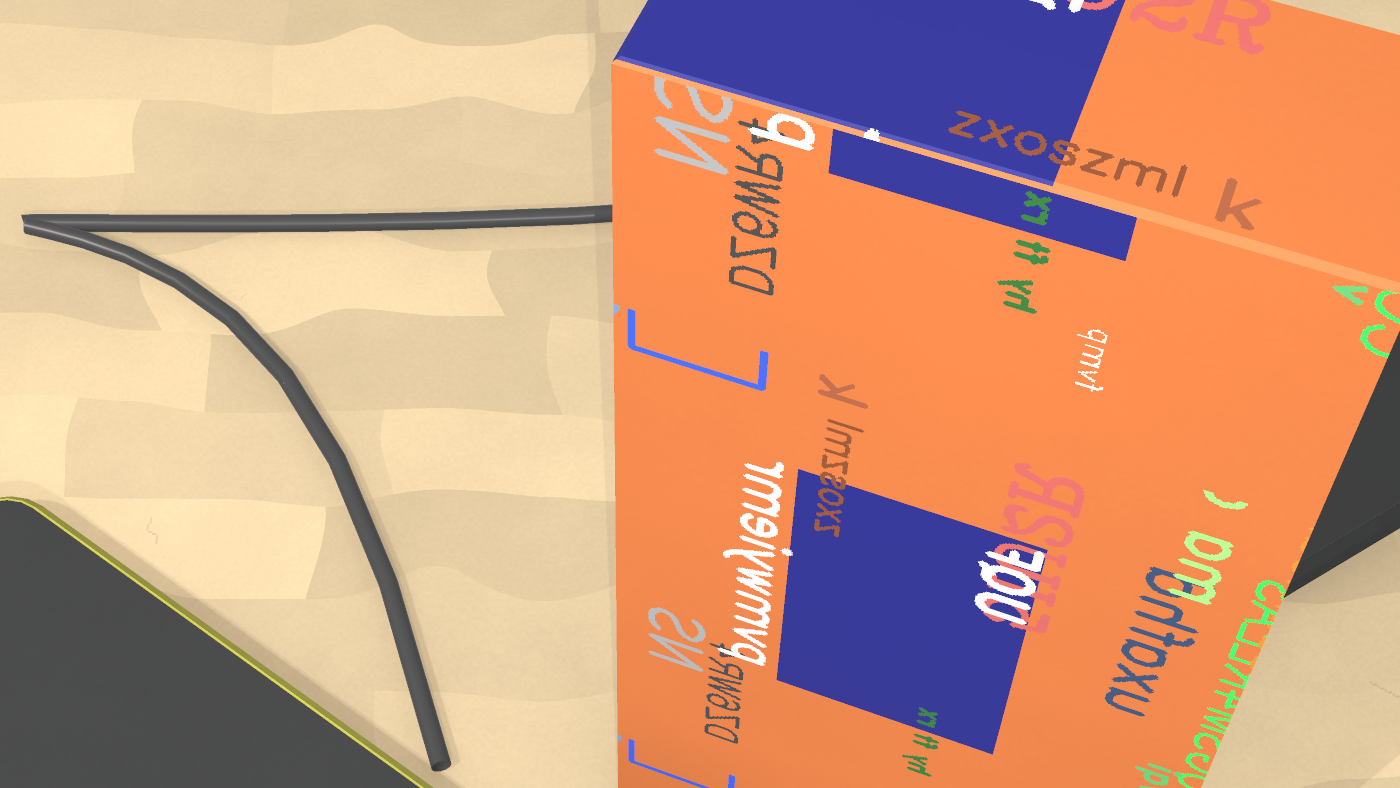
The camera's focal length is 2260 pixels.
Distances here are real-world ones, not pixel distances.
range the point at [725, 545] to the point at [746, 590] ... 0.010 m.
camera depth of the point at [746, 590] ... 0.317 m.
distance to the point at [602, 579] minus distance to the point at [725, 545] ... 0.105 m.
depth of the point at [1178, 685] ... 0.295 m.
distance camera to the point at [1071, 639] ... 0.296 m.
